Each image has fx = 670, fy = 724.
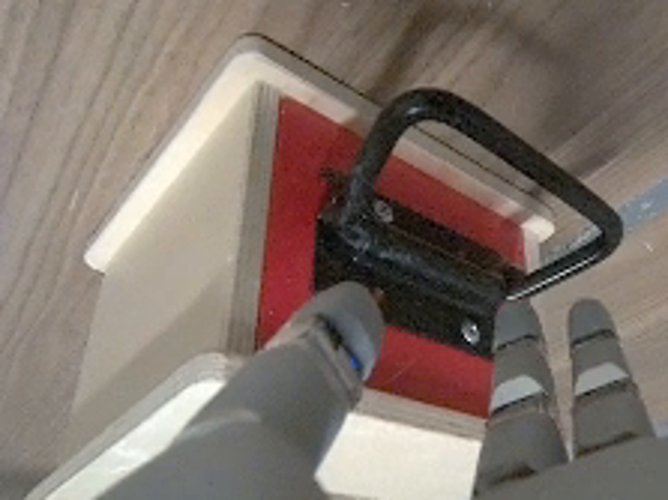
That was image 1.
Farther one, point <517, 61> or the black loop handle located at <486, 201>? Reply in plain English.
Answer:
The black loop handle located at <486, 201>, I'd say.
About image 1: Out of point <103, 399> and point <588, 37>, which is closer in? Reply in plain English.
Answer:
Point <588, 37> is nearer.
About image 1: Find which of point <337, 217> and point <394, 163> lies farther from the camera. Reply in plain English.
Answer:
Point <394, 163> lies farther out.
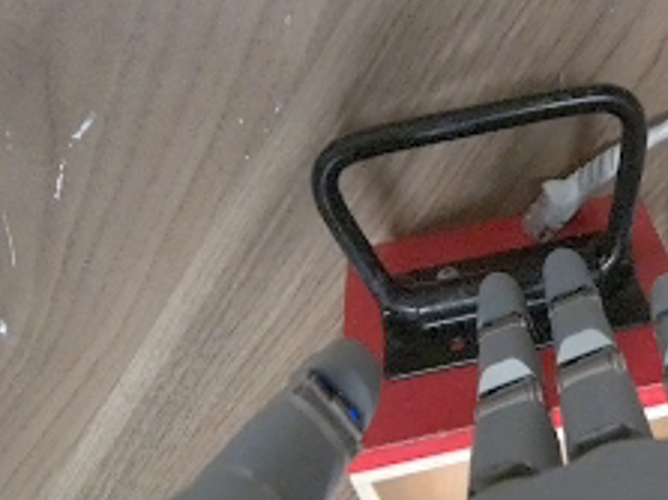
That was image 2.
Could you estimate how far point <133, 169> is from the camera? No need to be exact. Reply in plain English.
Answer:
The camera is 25 cm from point <133, 169>.
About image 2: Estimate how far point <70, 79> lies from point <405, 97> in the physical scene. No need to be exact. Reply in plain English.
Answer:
Straight line: 10 cm.
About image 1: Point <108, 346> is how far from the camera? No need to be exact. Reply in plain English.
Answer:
It's about 27 cm away.
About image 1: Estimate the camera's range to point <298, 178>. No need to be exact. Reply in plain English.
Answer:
Roughly 22 cm.
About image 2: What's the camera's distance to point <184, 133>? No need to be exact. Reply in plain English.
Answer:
I'd estimate 24 cm.
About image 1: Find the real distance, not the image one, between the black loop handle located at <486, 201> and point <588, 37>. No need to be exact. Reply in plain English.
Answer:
Just about 8 cm.
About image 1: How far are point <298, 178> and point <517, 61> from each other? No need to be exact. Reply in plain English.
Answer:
8 cm or so.
